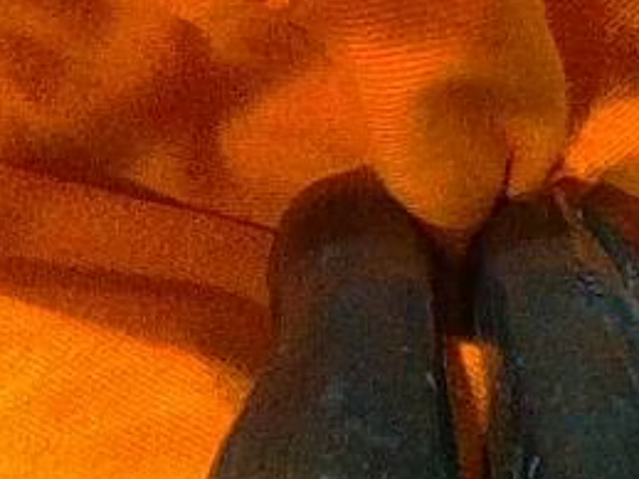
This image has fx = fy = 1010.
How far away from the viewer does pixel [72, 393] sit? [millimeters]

95 millimeters.

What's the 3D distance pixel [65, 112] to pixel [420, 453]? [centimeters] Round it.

5 centimeters.

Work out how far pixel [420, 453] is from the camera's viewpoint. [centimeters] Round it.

6 centimeters.

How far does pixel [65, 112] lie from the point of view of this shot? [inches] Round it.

4 inches.

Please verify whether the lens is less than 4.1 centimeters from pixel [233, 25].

No.

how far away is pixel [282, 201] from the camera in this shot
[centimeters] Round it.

10 centimeters.

